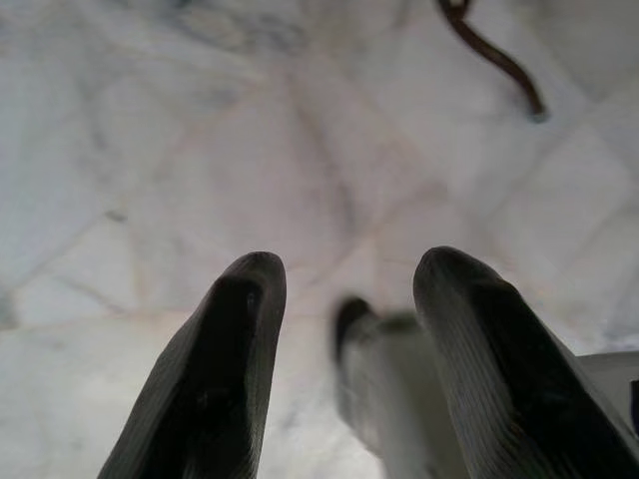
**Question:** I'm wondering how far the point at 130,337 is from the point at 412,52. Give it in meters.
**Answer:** 0.707

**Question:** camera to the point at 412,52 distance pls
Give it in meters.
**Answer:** 0.768

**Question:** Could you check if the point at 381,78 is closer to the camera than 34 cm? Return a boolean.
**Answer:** false

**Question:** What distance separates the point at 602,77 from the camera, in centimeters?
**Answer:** 85.2

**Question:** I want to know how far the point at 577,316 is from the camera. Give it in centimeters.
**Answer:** 66.9

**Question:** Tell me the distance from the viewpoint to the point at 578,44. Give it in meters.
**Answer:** 0.856

